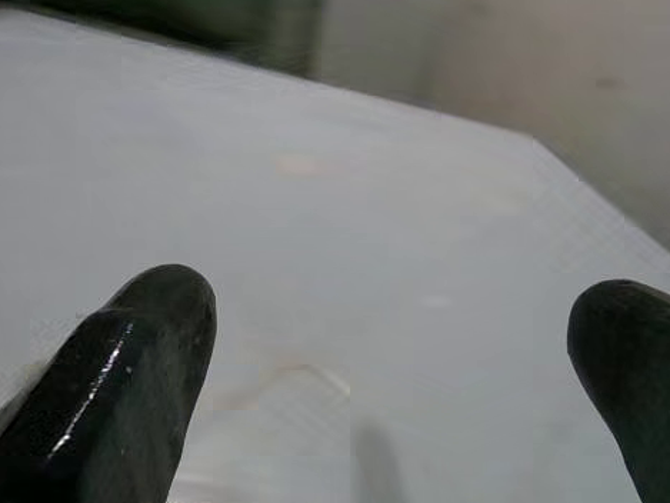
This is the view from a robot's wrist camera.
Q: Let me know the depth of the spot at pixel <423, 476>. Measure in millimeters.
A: about 205 mm
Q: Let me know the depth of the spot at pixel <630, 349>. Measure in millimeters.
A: about 84 mm
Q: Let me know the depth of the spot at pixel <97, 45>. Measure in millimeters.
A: about 688 mm
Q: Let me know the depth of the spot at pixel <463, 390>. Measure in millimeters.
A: about 255 mm
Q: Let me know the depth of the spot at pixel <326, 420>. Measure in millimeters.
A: about 216 mm
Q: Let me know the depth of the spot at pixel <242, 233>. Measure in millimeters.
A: about 336 mm
